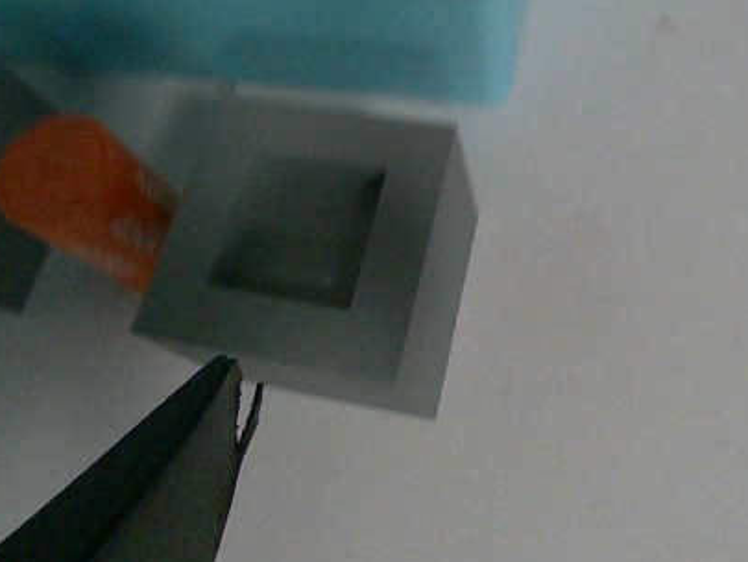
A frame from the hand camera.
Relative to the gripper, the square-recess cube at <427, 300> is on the left.
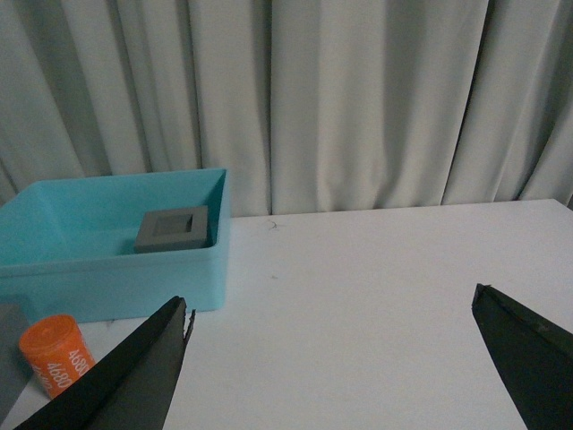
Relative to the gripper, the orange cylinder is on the left.
